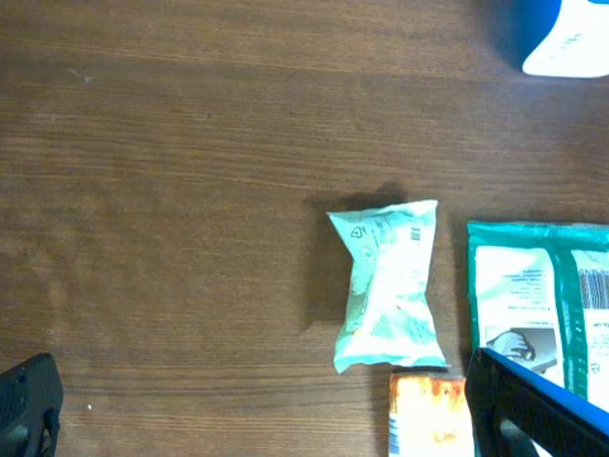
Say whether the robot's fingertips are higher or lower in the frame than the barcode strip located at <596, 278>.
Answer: lower
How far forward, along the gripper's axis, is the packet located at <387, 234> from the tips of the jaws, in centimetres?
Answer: about 19.2 cm
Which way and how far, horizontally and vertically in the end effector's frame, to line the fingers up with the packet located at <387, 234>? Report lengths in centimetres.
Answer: right by 8.7 cm, down by 6.0 cm
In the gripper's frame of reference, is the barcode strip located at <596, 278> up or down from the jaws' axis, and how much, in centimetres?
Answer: down by 10.5 cm
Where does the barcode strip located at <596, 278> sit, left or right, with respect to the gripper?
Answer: right
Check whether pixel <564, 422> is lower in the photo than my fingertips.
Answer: yes
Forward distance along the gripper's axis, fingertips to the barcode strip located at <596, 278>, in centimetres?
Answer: about 20.4 cm
